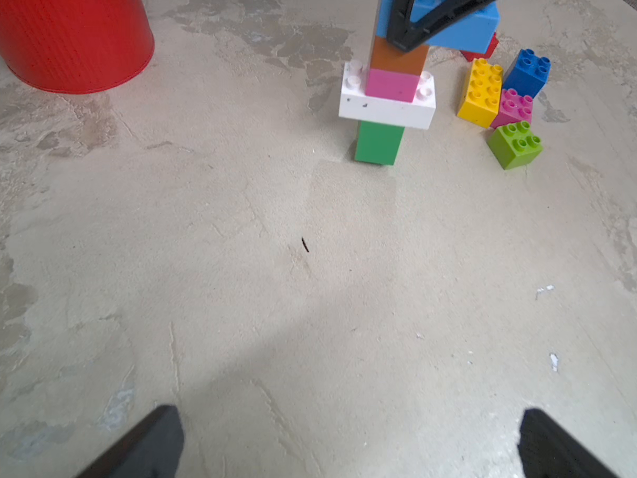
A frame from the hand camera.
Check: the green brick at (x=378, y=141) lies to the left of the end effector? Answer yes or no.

no

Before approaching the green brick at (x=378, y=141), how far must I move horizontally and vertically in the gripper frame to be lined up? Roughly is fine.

2 centimetres right, 2 centimetres up

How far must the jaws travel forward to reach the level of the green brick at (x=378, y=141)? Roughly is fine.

20 centimetres

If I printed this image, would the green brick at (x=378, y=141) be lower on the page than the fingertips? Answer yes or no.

no

